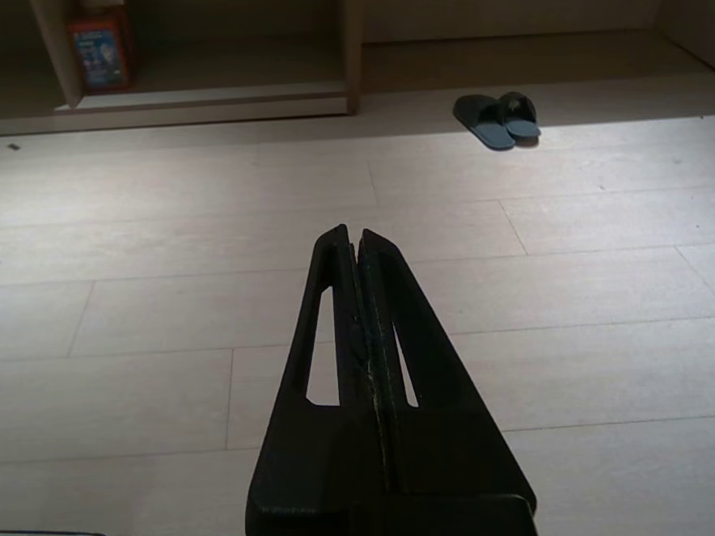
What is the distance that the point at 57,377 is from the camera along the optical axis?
2.826 ft

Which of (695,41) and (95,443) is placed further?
(695,41)

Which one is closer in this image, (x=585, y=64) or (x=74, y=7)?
(x=74, y=7)

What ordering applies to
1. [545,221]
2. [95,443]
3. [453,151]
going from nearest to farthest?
1. [95,443]
2. [545,221]
3. [453,151]

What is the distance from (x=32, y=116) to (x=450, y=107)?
1.218m

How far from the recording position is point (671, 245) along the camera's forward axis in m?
1.144

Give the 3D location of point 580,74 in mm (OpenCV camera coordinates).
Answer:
(720, -629, 1744)

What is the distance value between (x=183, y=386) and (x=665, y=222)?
1073mm

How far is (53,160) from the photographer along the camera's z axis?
53.33 inches

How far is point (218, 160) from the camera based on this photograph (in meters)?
1.360

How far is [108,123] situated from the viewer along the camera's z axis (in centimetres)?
146.3

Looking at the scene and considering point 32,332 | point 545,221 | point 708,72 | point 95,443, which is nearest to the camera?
point 95,443

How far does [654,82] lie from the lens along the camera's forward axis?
1693 millimetres

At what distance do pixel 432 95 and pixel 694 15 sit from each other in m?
0.959

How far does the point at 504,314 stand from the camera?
99.5 centimetres

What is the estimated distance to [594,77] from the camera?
172.4cm

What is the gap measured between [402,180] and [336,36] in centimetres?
70.0

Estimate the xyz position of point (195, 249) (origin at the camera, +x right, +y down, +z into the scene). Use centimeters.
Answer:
(-35.1, -4.1, 110.4)

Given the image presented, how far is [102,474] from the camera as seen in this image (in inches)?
29.30

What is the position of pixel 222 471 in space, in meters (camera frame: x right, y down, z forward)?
(-0.199, 0.300, 0.758)

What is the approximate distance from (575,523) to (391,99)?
125.6 centimetres

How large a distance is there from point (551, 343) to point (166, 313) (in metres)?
0.706

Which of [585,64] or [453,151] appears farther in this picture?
[585,64]
